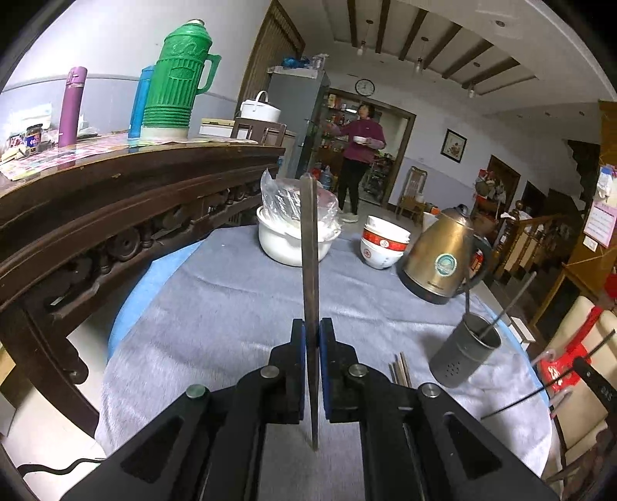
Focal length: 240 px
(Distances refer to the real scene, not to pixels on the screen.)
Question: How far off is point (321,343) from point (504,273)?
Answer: Close to 3.50 m.

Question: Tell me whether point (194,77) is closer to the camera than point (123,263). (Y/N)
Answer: N

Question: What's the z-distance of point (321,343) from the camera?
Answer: Depth: 0.10 m.

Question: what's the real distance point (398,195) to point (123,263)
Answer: It comes to 4.63 m.

